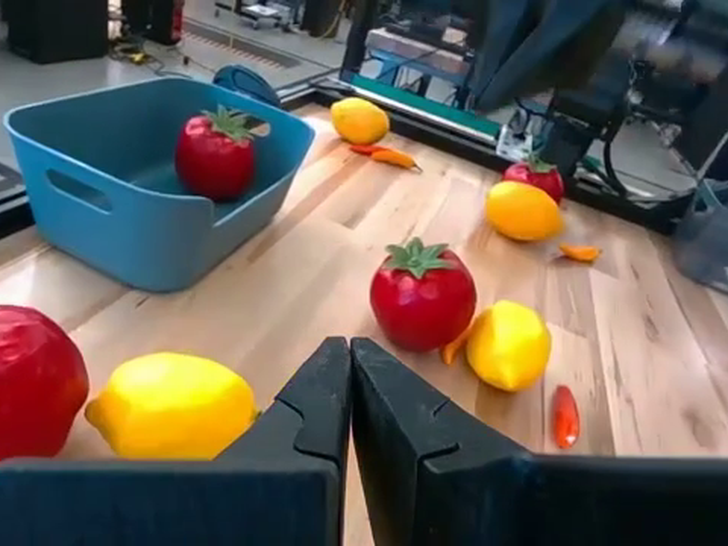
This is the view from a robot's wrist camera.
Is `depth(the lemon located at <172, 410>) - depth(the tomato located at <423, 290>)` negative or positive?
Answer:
negative
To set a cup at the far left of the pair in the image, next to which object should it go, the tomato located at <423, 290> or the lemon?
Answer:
the lemon
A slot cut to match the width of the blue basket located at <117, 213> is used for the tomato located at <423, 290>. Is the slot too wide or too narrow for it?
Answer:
too wide
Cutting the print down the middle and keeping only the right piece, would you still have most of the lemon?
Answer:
no
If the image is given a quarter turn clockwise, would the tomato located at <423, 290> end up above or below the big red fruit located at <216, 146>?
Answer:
below
